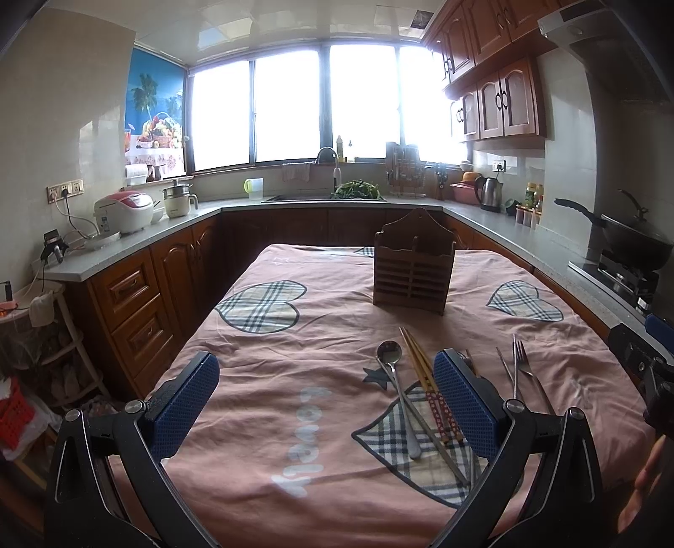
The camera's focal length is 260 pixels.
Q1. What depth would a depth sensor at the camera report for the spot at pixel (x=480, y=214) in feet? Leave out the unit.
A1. 4.1

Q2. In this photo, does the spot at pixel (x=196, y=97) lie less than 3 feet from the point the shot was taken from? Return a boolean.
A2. False

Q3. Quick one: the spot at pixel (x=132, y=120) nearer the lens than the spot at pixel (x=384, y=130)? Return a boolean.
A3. True

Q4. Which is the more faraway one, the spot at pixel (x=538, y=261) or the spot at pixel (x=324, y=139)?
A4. spot at pixel (x=324, y=139)

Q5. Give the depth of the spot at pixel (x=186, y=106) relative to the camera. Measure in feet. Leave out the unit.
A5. 6.2

